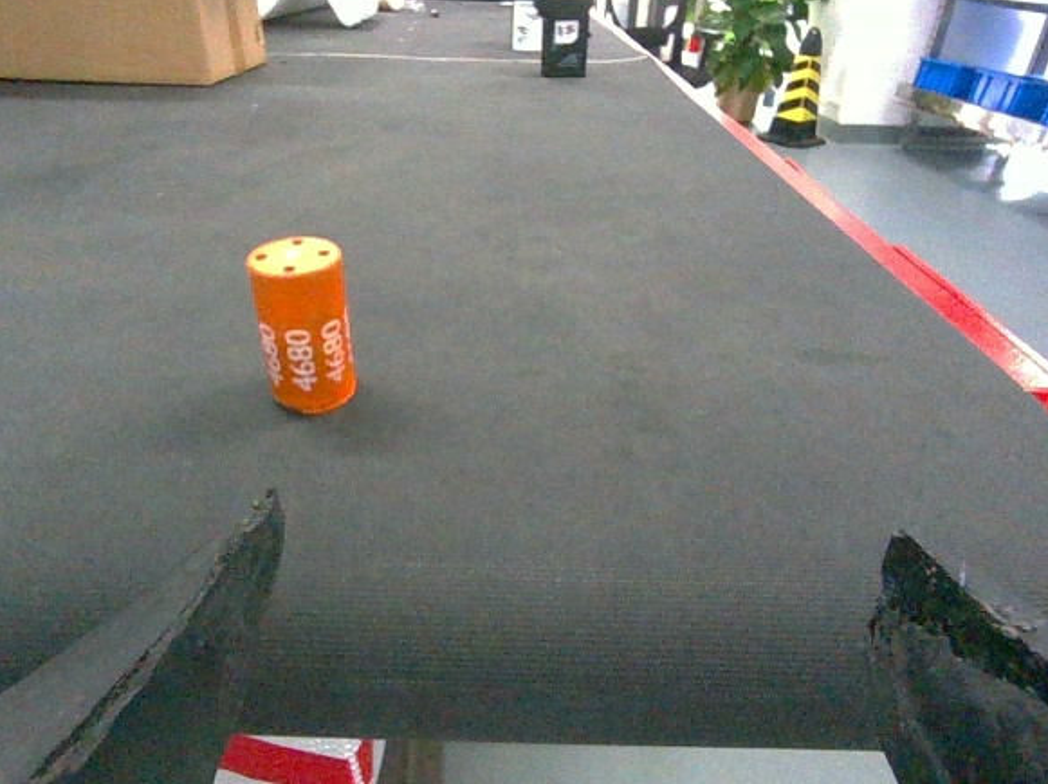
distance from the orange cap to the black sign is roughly 42 inches
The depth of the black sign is 48 inches.
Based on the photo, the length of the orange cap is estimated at 4 inches.
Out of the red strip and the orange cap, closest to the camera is the orange cap.
